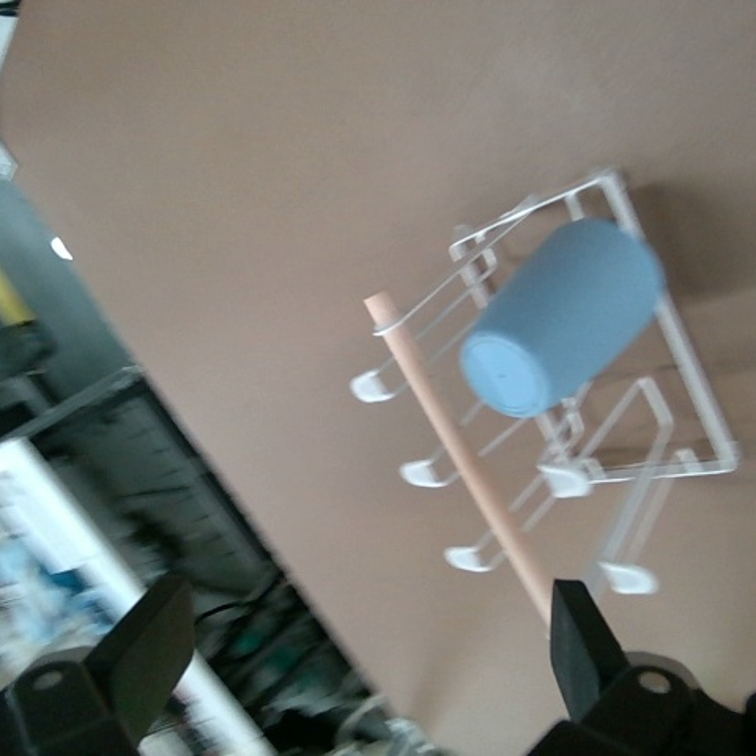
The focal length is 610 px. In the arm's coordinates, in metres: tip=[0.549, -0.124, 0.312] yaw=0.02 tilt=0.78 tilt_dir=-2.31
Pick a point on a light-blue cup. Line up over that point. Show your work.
Light-blue cup: pixel (578, 303)
Spot straight below the gripper: (639, 278)
Error right in the picture ≈ -0.017 m
Error up in the picture ≈ 0.001 m
Picture right, in the arm's axes = (cos(yaw), sin(yaw)) = (cos(0.02), sin(0.02)) = (1.000, 0.020)
Picture up, in the arm's axes = (-sin(yaw), cos(yaw)) = (-0.020, 1.000)
Move = error right × picture right + error up × picture up = -0.017 × (1.000, 0.020) + 0.001 × (-0.020, 1.000) = (-0.017, 0.001) m
Target = tip + move = (0.549, -0.124) + (-0.017, 0.001) = (0.532, -0.123) m
Distance to move = √((-0.017)² + 0.001²) = 0.017 m
Already lined up (within 0.02 m)? 0.017 < 0.02, so yes
